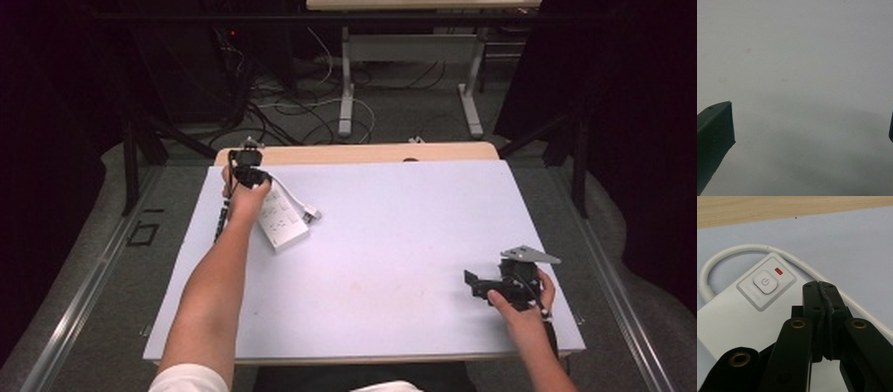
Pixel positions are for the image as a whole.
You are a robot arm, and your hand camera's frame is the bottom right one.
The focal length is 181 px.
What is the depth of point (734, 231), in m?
0.180
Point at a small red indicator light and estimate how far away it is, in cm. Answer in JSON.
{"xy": [780, 271], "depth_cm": 14.0}
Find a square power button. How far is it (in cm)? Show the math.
Position in the image: (763, 283)
Opposite edges: (757, 273), (774, 290)
Size in the image = √((774 − 757)² + (290 − 273)²) = 24 px
True size ≈ 1.8 cm
Distance = focal length × true size ÷ size in the image = 181 × 1.8 ÷ 24 = 13.6 cm
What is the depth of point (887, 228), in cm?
19.6
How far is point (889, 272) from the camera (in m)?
0.179
